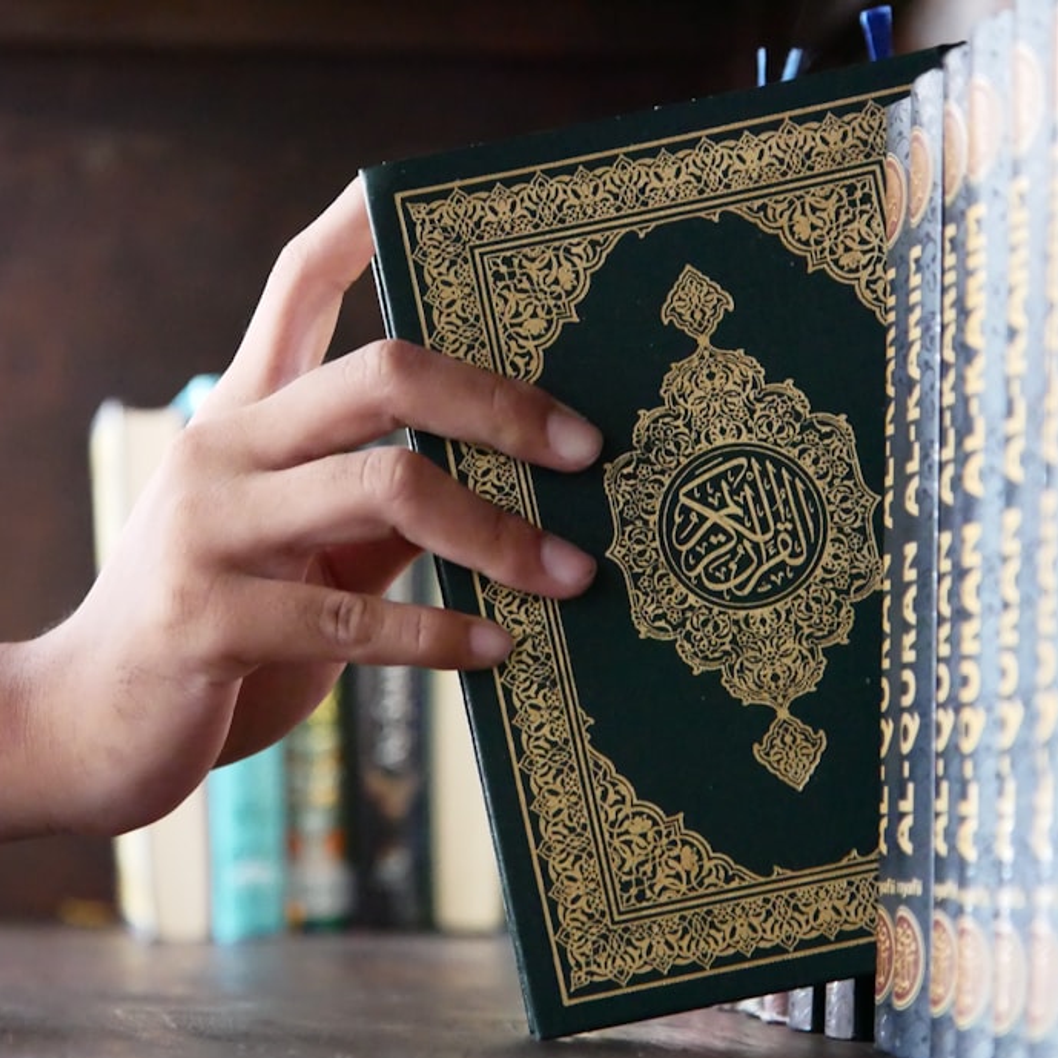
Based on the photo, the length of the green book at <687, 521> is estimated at 20.1 centimeters.
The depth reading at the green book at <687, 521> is 55.7 centimeters.
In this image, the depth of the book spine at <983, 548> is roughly 49.8 centimeters.
